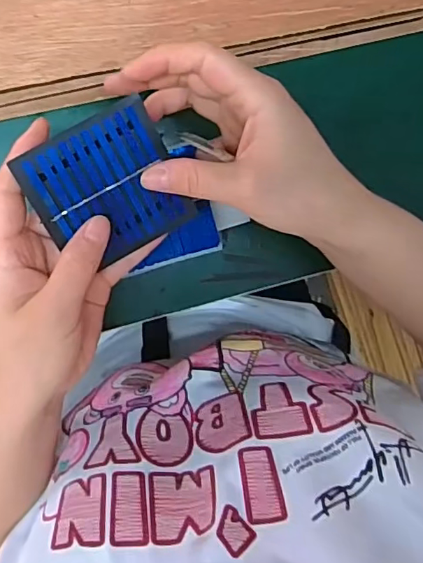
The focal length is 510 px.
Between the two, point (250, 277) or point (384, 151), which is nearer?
point (250, 277)

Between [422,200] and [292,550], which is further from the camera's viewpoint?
[422,200]

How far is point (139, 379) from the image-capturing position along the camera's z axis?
37.0 centimetres

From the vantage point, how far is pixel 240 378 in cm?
35.0

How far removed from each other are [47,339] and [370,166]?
0.30m

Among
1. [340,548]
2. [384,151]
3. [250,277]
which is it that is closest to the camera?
[340,548]

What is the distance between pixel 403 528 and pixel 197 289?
184 millimetres

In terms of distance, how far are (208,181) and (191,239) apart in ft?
0.31

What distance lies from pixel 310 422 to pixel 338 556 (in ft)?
0.22

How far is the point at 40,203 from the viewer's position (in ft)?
0.88

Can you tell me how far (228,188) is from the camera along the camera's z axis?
0.851 ft

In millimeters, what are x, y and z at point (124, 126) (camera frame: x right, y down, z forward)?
(-48, -87, 265)

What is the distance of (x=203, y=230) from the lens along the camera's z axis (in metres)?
0.35

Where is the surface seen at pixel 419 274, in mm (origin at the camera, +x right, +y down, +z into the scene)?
(120, -10, 324)

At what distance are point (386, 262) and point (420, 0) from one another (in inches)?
7.09

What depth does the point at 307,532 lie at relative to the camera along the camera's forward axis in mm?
272

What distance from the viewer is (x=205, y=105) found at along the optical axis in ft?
0.97

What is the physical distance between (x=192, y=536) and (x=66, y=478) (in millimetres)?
80

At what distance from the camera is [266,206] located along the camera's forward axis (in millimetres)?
257

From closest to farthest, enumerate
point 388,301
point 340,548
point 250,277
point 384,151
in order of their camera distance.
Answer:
point 340,548, point 388,301, point 250,277, point 384,151

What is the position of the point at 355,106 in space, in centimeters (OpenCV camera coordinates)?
(11.6, -14.8, 41.6)

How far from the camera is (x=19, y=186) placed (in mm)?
260

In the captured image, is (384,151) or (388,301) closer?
(388,301)
